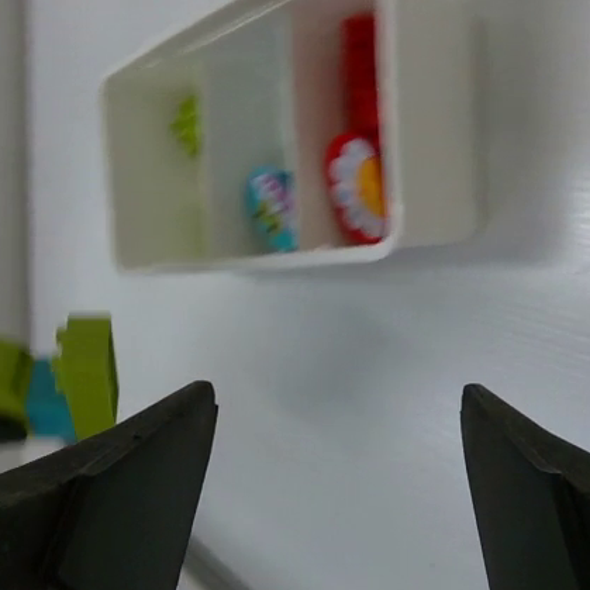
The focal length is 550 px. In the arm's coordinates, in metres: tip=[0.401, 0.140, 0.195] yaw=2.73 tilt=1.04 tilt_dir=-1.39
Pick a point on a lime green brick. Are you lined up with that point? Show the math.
Lime green brick: pixel (83, 362)
Spot straight below the gripper: (586, 344)
Error right in the picture: about -0.166 m
Error up in the picture: about -0.008 m
Picture right, in the arm's axes = (cos(yaw), sin(yaw)) = (cos(2.73), sin(2.73)) = (-0.916, 0.400)
Picture up, in the arm's axes = (-sin(yaw), cos(yaw)) = (-0.400, -0.916)
Move = error right * picture right + error up * picture up = -0.166 * (-0.916, 0.400) + (-0.008) * (-0.400, -0.916) = (0.155, -0.059) m
Goal = tip + move = (0.401, 0.140) + (0.155, -0.059) = (0.556, 0.081) m
Distance to move = sqrt(0.155^2 + (-0.059)^2) = 0.166 m
Lined up (within 0.02 m)? 0.166 >= 0.02, so no
